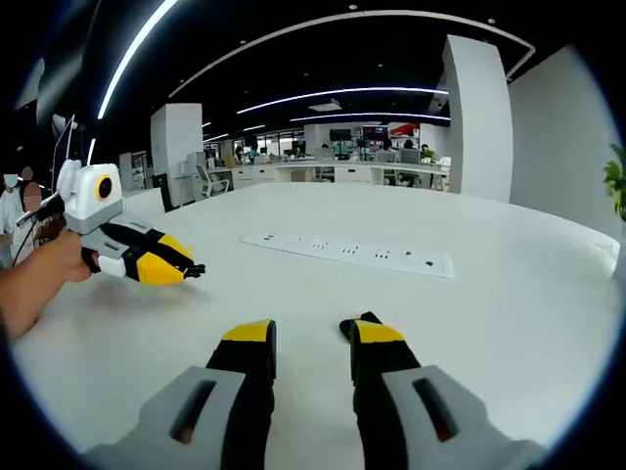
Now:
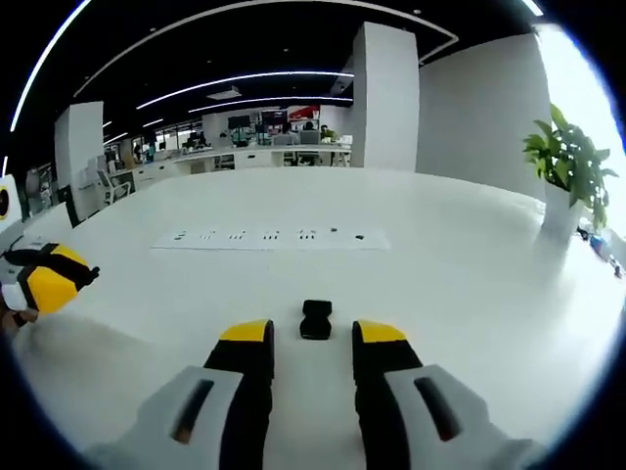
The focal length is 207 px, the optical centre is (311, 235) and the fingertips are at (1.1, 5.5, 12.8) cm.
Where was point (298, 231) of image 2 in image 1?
[376, 250]
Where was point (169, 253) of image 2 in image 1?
[254, 250]
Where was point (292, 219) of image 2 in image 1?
[373, 237]
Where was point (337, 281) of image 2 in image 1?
[395, 301]
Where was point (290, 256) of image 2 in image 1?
[360, 270]
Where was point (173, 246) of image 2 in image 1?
[259, 244]
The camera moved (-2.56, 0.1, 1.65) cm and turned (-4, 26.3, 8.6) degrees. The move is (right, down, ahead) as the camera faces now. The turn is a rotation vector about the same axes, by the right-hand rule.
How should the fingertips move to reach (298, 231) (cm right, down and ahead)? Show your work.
Match in image 1: (376, 250)
Lens distortion: too large to triangulate
Depth ≈ 27.9 cm
Right of the camera = (x - centre x) · depth / focal length = (298 - 311) · 27.9 / 207 = -1.8 cm
Down from the camera = (y - centre y) · depth / focal length = (231 - 235) · 27.9 / 207 = -0.5 cm
Offset = (right, down, depth) - fingertips = (-1.8, -0.5, 27.9) - (1.1, 5.5, 12.8) = (-2.9, -6.0, 15.1) cm
Would closing now pinch that exact spot? no
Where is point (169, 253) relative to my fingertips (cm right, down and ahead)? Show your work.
Match in image 1: (254, 250)
Lens distortion: too large to triangulate
Depth ≈ 22.1 cm
Right of the camera ≈ -18.3 cm
Down from the camera ≈ 2.3 cm
Offset = (right, down, depth) - fingertips = (-18.3, 2.3, 22.1) - (1.1, 5.5, 12.8) = (-19.4, -3.2, 9.3) cm
Would closing now pinch that exact spot? no
